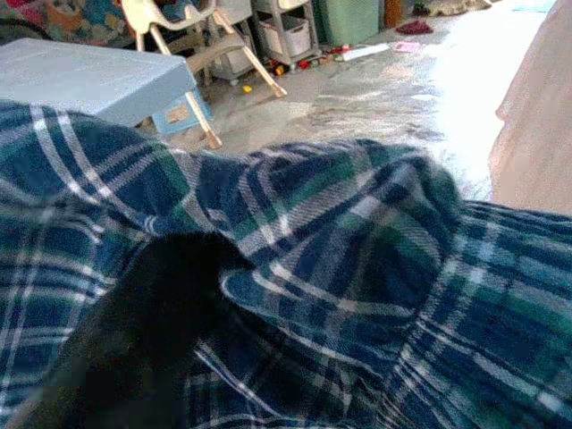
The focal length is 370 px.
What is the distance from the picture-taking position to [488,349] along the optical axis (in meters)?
0.06

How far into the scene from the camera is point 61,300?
0.10m

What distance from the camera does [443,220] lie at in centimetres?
6.8

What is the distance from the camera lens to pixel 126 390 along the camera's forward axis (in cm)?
6.2

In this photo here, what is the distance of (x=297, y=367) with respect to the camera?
0.287 feet

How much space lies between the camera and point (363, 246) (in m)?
0.06

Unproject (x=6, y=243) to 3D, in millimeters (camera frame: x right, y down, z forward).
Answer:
(-73, 8, 92)

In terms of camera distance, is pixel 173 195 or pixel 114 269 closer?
pixel 173 195

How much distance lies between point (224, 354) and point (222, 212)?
0.128 feet

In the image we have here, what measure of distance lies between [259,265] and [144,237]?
0.03 m

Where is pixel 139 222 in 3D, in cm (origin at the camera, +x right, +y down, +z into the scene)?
(-3.2, 0.2, 7.7)

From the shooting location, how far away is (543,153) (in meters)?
0.62

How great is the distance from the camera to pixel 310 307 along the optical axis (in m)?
0.07

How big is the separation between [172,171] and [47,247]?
0.05 meters

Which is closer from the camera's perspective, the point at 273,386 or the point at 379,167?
the point at 379,167

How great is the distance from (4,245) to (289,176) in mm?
79

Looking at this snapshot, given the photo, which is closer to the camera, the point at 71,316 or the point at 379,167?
the point at 379,167

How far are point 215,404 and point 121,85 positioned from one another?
56.9cm

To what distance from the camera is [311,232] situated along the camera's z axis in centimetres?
6.3

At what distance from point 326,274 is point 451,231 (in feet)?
0.08

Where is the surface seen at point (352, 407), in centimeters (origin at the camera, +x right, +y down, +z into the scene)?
(1.5, 4.6, 8.5)
